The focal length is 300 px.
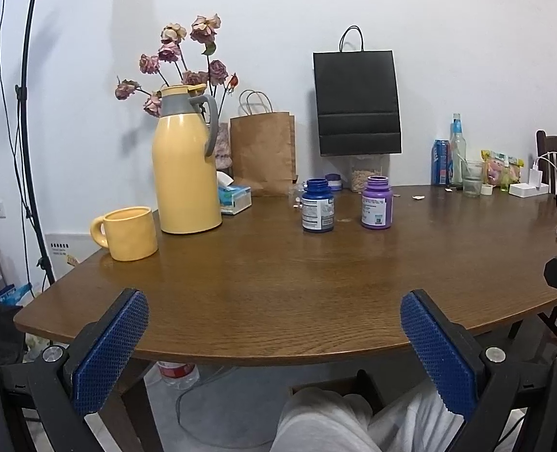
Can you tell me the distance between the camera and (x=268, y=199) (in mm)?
872

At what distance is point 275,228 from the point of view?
2.037 feet

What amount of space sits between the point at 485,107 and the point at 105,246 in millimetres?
1297

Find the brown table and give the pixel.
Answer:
(300, 283)

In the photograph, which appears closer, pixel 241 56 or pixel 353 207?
pixel 353 207

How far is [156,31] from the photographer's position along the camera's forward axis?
33.51 inches

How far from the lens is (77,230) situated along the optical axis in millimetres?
1096

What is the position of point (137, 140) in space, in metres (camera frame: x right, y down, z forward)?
(-0.518, -0.308, 0.978)

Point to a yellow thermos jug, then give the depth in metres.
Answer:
[187,160], 0.557 metres

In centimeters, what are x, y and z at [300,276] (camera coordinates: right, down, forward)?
(3.0, 7.0, 41.2)

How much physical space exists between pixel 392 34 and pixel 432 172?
1.711 ft

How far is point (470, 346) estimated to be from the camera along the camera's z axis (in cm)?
6.9

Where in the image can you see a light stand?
[23,91]

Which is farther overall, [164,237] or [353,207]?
[353,207]

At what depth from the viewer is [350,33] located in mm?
844

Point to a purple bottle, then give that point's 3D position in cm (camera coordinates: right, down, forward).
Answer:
(376, 203), at (18.9, -4.1, 55.5)

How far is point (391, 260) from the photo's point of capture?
17.07 inches

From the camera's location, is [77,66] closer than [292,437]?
No

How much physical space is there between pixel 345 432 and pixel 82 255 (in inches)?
49.46

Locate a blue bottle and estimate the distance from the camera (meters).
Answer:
[318,206], 0.557 meters

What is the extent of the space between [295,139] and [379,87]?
32.9cm

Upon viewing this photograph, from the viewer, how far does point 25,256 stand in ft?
3.72

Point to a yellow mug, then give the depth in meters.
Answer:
(127, 234), 0.460 meters
